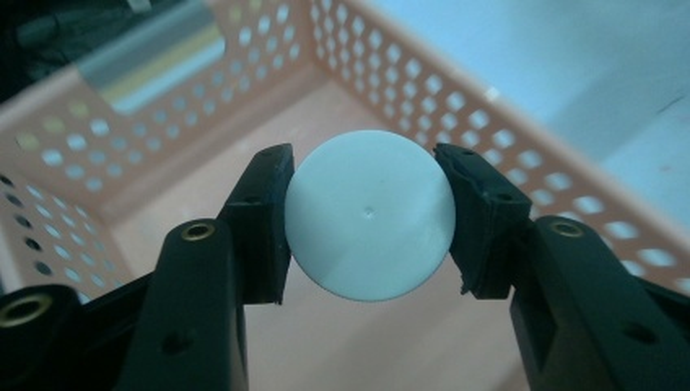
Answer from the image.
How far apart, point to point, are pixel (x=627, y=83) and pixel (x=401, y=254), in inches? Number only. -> 10.1
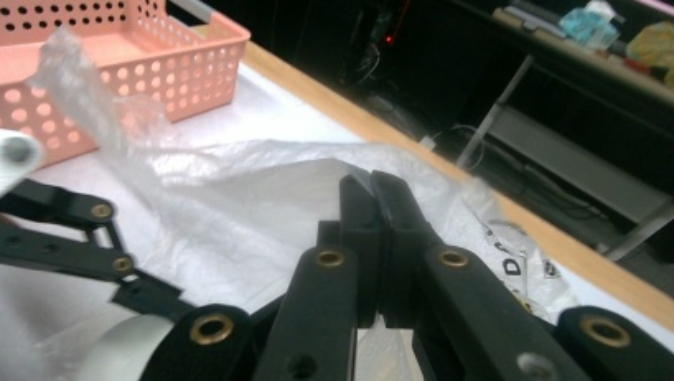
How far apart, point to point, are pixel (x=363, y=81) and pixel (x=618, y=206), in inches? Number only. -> 50.8
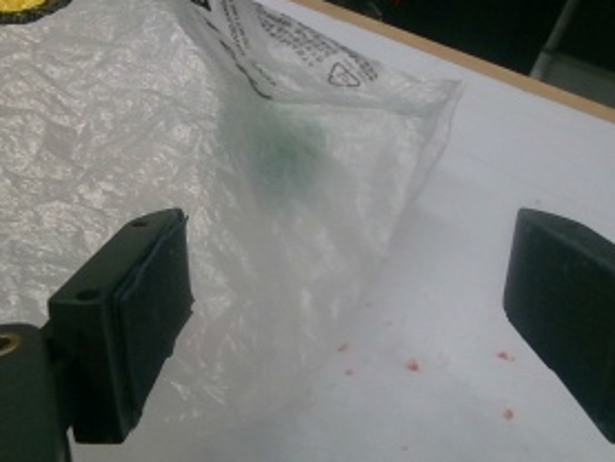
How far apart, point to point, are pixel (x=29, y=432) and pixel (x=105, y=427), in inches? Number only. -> 0.8
